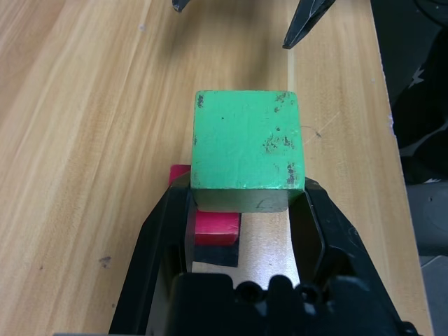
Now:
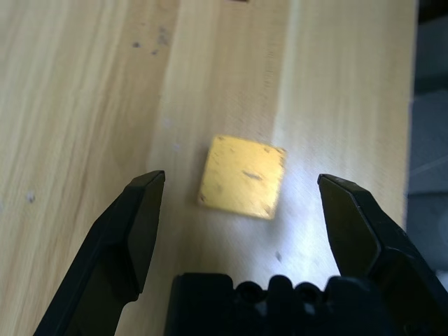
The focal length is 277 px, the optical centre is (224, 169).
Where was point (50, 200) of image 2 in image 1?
out of view
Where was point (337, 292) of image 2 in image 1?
on the gripper
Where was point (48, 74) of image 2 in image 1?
out of view
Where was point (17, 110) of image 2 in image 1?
out of view
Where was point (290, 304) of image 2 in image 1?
on the gripper
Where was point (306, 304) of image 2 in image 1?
on the gripper
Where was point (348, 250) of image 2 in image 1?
on the gripper
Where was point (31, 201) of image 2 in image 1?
out of view
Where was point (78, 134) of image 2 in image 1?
out of view
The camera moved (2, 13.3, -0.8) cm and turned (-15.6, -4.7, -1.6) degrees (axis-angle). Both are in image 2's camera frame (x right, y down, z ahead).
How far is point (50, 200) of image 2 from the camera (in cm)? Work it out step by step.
In image 1: out of view, so can't triangulate
Depth ≈ 17.0 cm
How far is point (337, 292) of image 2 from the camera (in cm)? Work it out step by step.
In image 1: it moves with the camera, so can't triangulate
Depth ≈ 6.2 cm
